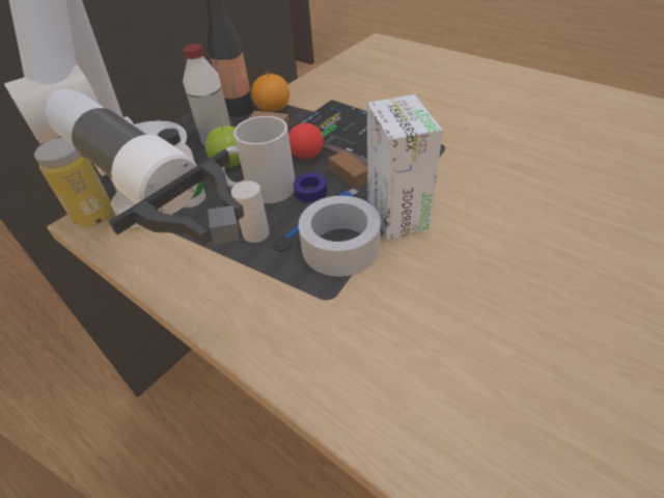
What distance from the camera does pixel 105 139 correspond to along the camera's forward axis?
0.397 m

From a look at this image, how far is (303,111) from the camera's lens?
921 mm

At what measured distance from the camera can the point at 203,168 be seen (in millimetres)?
398

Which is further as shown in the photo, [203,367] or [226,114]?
[203,367]

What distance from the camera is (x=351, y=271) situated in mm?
602

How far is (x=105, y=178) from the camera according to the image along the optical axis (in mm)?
797

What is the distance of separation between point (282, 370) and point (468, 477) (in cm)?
21.6

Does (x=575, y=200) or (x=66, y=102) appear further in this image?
(x=575, y=200)

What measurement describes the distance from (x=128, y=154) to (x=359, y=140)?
0.492 meters

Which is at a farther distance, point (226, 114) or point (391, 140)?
point (226, 114)

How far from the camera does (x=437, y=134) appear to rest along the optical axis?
0.544 meters

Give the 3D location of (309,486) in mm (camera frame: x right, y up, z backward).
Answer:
(-62, -662, -1284)

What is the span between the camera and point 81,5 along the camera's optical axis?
473 mm

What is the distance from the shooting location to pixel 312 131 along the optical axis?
2.514 feet

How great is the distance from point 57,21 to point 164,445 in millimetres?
1280

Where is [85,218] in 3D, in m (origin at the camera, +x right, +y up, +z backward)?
(-0.371, 0.046, -0.692)

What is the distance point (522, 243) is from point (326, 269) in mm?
272

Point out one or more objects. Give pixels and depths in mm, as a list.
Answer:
- box [402, 164]: 563 mm
- block [223, 224]: 356 mm
- cylinder [252, 211]: 621 mm
